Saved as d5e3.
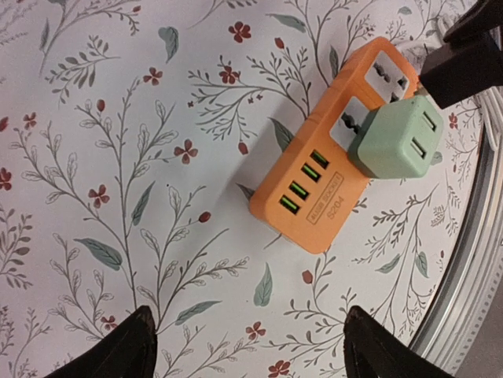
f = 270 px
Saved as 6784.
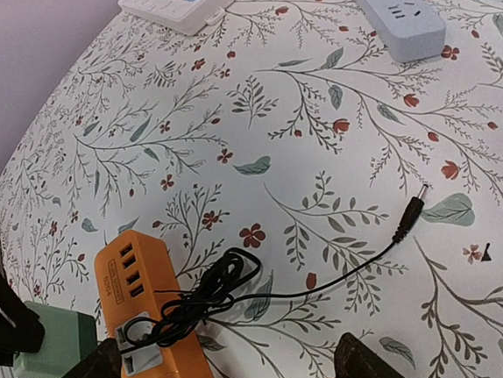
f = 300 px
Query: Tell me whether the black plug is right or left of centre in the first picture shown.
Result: right
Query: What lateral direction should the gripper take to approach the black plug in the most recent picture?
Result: right
